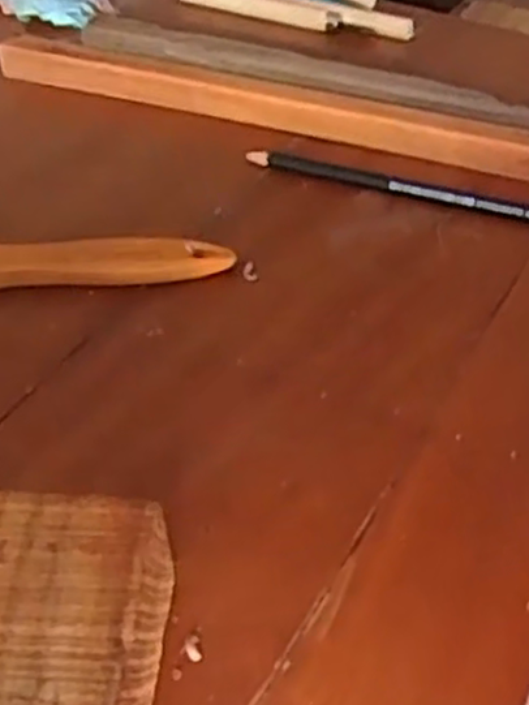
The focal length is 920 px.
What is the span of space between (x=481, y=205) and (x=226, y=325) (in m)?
0.13

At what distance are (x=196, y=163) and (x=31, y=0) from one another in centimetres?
19.1

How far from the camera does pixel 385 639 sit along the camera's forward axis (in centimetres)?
26.1

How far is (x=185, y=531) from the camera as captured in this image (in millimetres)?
295

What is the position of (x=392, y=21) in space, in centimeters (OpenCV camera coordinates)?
(7.8, -19.8, 55.5)

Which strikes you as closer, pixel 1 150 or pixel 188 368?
pixel 188 368

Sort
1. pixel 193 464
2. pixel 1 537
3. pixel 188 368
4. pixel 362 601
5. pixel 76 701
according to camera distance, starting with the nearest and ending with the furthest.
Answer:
1. pixel 76 701
2. pixel 1 537
3. pixel 362 601
4. pixel 193 464
5. pixel 188 368

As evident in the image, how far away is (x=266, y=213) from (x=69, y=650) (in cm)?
25.3

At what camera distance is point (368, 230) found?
412mm

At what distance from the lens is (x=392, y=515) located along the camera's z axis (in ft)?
0.97

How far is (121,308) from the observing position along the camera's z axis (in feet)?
1.24

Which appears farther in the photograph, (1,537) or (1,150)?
(1,150)

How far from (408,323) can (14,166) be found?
0.22m

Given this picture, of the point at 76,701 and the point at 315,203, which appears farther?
the point at 315,203

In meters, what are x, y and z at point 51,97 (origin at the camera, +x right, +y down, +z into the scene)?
(-0.114, -0.138, 0.517)

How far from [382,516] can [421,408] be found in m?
0.05

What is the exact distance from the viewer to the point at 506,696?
24.9 centimetres

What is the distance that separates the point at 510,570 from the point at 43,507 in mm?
141

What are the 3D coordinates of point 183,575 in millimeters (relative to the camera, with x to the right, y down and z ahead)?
(-25, 68, 281)

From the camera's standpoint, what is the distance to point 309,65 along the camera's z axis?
47.6 cm

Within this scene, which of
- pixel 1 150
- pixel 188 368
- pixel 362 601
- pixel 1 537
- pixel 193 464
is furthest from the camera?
pixel 1 150

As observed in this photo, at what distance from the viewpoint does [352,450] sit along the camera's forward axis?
31.7 cm

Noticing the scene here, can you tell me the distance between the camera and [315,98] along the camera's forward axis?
0.47 metres
